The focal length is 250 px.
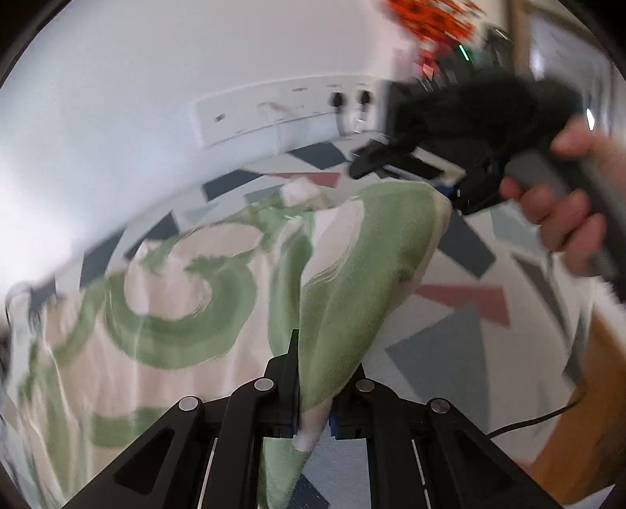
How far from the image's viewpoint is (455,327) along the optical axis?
0.18 metres

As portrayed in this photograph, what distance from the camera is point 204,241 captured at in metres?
0.26

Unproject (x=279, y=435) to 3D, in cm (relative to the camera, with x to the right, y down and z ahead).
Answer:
(-1.1, 5.7, 6.1)

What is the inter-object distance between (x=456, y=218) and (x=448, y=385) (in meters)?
0.23

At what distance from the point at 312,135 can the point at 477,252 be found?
0.40 meters

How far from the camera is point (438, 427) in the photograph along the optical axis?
50mm

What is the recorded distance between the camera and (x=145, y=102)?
10.30 inches

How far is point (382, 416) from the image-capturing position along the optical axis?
0.06m

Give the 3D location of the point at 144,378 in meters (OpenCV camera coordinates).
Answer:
(-0.135, 0.096, 0.142)

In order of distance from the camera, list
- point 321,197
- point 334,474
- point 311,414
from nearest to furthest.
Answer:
point 311,414, point 334,474, point 321,197

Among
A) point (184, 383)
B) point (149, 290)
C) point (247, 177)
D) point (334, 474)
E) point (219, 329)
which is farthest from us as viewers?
point (247, 177)

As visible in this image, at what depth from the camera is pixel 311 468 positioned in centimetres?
11.8

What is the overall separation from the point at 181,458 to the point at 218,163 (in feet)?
1.46

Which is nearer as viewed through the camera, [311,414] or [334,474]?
[311,414]

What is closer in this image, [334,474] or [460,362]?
[334,474]

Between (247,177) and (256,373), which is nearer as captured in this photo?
(256,373)

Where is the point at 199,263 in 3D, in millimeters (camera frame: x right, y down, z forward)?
(-117, 8, 234)

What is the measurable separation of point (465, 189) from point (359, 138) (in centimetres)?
42.0

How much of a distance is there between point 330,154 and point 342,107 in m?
0.14

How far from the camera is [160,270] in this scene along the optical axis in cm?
23.4

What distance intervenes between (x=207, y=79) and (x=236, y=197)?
0.22 m

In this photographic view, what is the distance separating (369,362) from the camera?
0.17 meters

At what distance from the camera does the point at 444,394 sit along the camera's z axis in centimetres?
14.5
